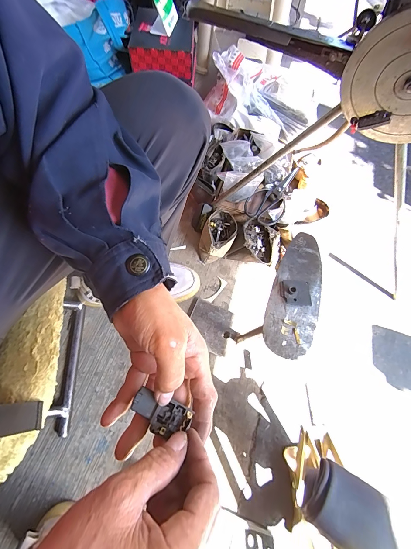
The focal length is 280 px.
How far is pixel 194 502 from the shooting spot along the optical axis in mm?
205

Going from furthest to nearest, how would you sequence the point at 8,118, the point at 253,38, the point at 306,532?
the point at 306,532 > the point at 253,38 > the point at 8,118

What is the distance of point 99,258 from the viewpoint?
9.87 inches

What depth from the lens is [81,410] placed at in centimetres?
57.7

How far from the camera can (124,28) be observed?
597mm

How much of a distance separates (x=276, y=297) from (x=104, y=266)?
175mm

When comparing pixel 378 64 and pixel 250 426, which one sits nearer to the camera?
pixel 378 64

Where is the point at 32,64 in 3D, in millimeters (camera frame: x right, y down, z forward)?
(-132, -162, 194)

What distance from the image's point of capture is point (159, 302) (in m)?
0.24

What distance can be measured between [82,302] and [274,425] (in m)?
0.46

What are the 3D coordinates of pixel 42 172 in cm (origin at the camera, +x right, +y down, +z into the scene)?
(-13.8, -9.0, 22.9)

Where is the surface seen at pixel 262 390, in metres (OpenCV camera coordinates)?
(0.115, 0.223, 0.591)

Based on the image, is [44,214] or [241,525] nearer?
[44,214]

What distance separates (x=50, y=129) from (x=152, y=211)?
0.11 m

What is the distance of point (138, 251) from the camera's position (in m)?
0.24

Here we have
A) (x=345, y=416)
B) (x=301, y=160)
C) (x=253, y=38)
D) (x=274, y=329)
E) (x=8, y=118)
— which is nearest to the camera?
(x=8, y=118)

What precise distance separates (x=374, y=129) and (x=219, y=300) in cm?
43.9

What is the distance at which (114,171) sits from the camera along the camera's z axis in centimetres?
25.2

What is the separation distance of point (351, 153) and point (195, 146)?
677 mm

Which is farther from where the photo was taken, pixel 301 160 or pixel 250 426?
pixel 301 160

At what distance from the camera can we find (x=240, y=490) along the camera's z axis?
1.775 feet

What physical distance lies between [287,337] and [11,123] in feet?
1.03

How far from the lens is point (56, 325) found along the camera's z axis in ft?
1.35
